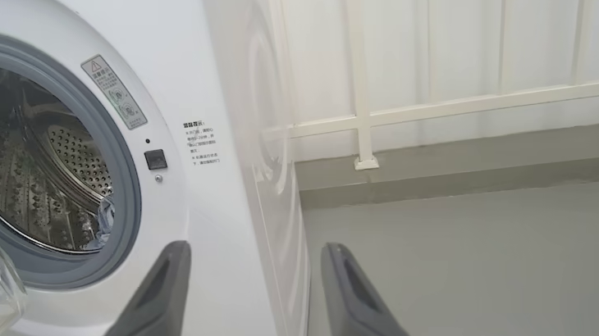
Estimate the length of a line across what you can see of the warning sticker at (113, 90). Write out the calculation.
Actual size: about 8.0 cm
Opposite edges: (90, 59), (140, 126)
Apparent size = sqrt((140 - 90)^2 + (126 - 59)^2) = 84 px
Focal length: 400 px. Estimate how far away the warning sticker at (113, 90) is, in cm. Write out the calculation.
Distance = focal length * actual size / apparent size = 400 * 8.0 / 84 = 38.1 cm
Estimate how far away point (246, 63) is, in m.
0.451
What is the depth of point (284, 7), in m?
1.057
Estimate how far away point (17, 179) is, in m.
0.707
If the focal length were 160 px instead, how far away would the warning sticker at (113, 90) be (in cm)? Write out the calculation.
Distance = focal length * actual size / apparent size = 160 * 8.0 / 84 = 15.2 cm
